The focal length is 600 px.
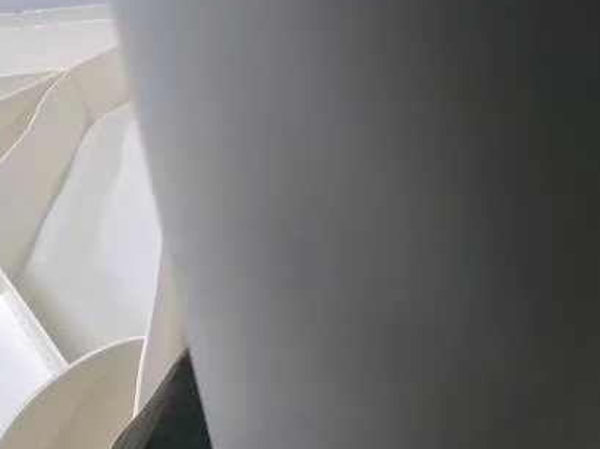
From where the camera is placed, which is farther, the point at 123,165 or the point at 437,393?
the point at 123,165

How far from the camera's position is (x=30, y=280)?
0.281 meters

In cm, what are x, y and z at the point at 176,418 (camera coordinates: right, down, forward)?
(-1.4, 2.1, 6.5)

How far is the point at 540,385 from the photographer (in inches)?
2.00

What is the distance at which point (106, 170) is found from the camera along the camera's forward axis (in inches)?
14.53

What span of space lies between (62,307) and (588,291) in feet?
0.839

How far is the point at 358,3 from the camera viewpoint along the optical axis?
0.042 m

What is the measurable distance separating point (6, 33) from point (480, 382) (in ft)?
1.631

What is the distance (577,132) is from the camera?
42 millimetres

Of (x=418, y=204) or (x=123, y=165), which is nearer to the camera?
(x=418, y=204)

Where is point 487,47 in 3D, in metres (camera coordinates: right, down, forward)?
(0.013, -0.012, 0.040)

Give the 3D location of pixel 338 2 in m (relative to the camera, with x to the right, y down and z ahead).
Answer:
(0.003, -0.015, 0.042)

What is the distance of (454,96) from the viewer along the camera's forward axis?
4.2 centimetres

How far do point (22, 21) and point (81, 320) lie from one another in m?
0.297

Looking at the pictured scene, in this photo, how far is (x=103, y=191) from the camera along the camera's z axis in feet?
1.145

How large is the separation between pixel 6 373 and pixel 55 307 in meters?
0.038

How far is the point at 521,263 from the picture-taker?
0.150 ft

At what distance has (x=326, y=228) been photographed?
0.048 metres

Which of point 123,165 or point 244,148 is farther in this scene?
point 123,165
